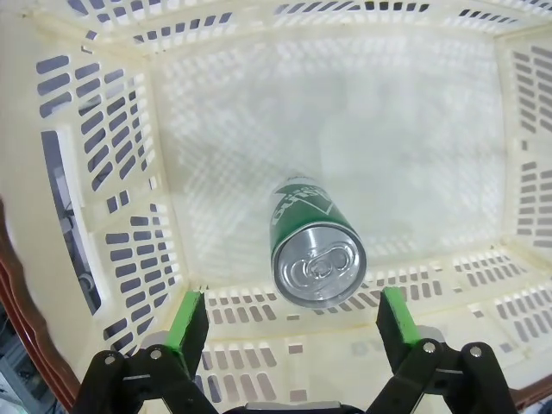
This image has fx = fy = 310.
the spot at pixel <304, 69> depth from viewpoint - 9.9 inches
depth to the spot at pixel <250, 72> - 10.0 inches
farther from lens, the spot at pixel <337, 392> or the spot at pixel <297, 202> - the spot at pixel <297, 202>
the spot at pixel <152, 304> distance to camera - 8.9 inches
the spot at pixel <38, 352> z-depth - 3.9 inches
